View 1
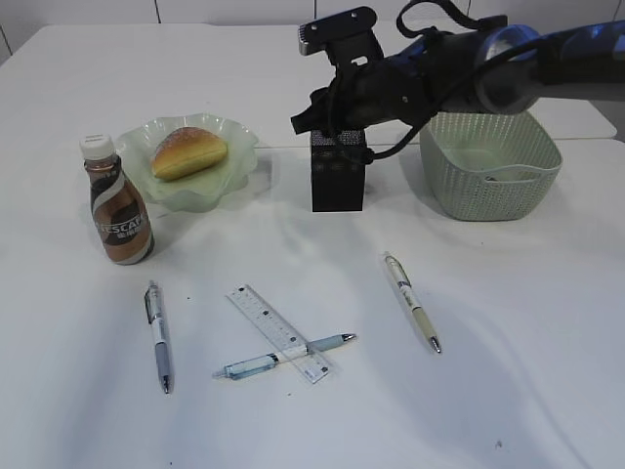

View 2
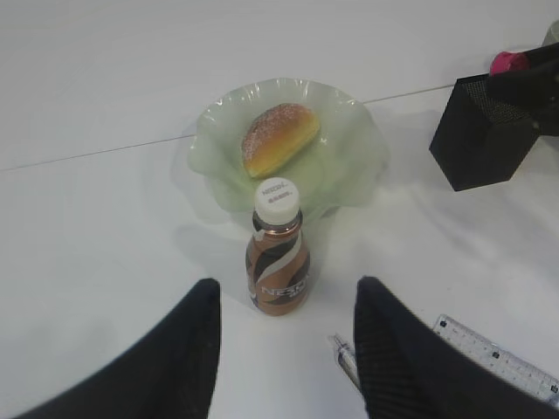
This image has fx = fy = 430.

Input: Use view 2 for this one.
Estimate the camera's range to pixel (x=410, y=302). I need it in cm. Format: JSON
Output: {"value_cm": 42.5}
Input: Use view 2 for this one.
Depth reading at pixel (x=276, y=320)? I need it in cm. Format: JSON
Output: {"value_cm": 41.4}
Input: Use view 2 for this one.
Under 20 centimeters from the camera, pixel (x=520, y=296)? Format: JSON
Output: {"value": false}
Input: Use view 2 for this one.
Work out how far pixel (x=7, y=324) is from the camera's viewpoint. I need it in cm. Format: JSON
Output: {"value_cm": 41.2}
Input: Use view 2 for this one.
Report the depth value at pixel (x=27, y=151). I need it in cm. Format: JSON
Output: {"value_cm": 54.2}
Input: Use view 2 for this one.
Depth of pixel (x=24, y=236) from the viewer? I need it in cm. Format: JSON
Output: {"value_cm": 46.9}
